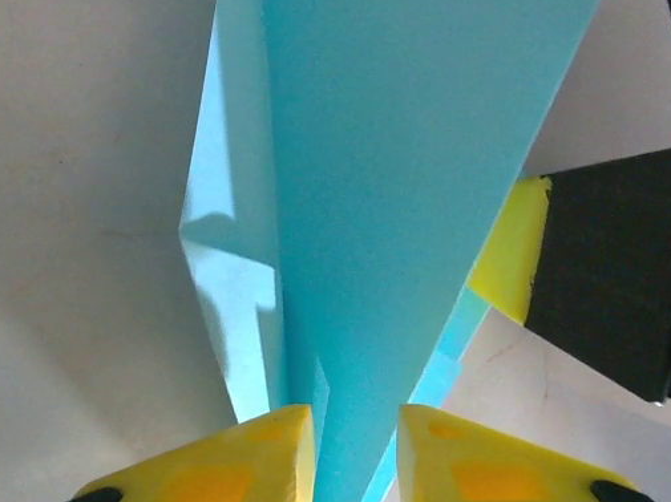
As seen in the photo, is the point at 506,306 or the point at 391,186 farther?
the point at 506,306

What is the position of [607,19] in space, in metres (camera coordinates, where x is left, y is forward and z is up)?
(-0.104, 0.194, 0.089)

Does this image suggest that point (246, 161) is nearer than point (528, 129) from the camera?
No

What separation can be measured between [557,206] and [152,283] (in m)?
0.090

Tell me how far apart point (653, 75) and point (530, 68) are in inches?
7.20

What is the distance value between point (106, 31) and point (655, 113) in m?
0.227

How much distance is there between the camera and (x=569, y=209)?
0.114 meters

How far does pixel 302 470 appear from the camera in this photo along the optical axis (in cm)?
7.9

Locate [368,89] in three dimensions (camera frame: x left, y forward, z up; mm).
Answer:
(-6, 94, 29)

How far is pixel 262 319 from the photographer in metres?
0.125

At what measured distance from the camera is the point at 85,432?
10.7 cm

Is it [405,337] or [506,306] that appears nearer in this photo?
[405,337]

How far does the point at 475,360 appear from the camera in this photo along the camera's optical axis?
0.581ft

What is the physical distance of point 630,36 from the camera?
0.204m

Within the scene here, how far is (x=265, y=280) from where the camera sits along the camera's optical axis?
0.405 ft

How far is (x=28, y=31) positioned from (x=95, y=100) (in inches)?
0.59

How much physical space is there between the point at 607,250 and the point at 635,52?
0.142m

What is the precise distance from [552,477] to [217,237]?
3.15 inches

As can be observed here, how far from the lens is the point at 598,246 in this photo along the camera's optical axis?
4.45 inches

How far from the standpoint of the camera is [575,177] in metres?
0.114

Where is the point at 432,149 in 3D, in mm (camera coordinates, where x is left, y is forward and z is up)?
(-17, 89, 18)
